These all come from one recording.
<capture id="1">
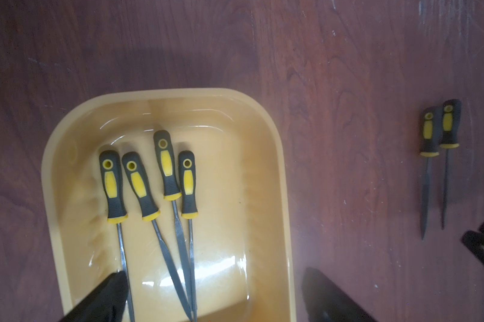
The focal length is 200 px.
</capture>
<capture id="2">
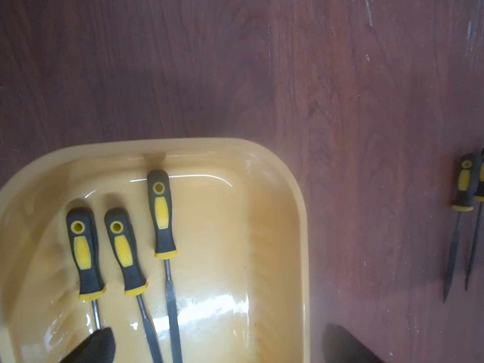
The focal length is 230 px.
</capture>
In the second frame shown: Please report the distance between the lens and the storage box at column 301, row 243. 5.6 inches
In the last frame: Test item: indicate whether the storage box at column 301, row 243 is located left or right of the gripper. right
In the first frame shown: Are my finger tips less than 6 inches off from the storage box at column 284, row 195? yes
